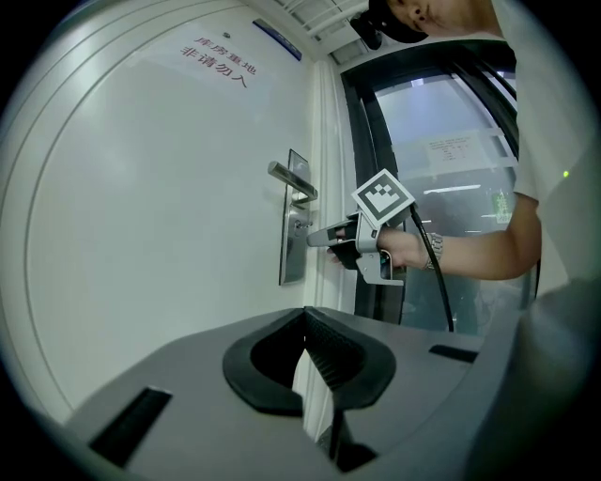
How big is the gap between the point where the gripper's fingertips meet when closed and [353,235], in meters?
0.142

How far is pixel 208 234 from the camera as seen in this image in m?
0.194

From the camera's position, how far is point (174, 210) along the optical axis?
15.6cm

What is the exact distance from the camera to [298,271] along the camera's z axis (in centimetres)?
32.8

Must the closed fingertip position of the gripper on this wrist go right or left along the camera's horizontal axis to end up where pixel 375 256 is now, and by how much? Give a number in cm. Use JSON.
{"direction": "right", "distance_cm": 10.0}

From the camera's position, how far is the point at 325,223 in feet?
1.226

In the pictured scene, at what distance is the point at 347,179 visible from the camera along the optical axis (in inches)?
20.37

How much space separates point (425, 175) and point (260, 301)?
2.713ft

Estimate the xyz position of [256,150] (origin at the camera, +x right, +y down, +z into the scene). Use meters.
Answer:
(-0.095, -0.184, 0.258)

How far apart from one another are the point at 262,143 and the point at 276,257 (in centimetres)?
25.2

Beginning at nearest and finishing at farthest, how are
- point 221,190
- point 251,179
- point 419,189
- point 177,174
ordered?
1. point 177,174
2. point 221,190
3. point 251,179
4. point 419,189

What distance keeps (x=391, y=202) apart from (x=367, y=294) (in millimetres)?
474

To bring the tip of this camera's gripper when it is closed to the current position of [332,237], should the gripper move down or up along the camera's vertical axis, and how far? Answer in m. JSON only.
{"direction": "up", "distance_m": 0.057}

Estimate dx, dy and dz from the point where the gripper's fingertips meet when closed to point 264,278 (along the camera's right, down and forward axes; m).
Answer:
(-0.083, 0.023, 0.157)

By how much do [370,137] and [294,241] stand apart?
2.580ft

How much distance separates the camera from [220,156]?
0.203 meters

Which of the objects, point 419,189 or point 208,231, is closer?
point 208,231

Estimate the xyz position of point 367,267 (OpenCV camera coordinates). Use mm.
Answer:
(100, 43, 204)

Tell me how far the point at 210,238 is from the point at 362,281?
550 millimetres

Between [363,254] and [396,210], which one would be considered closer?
[396,210]

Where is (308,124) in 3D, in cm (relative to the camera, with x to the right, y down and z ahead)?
(1.9, -38.2, 39.4)

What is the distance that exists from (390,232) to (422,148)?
0.723 m

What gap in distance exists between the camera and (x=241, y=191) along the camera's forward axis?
9.32 inches

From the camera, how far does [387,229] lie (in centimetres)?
19.8

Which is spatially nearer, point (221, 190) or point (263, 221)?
point (221, 190)

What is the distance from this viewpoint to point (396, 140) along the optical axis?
603 millimetres

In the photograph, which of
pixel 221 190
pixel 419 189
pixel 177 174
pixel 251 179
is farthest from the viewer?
pixel 419 189
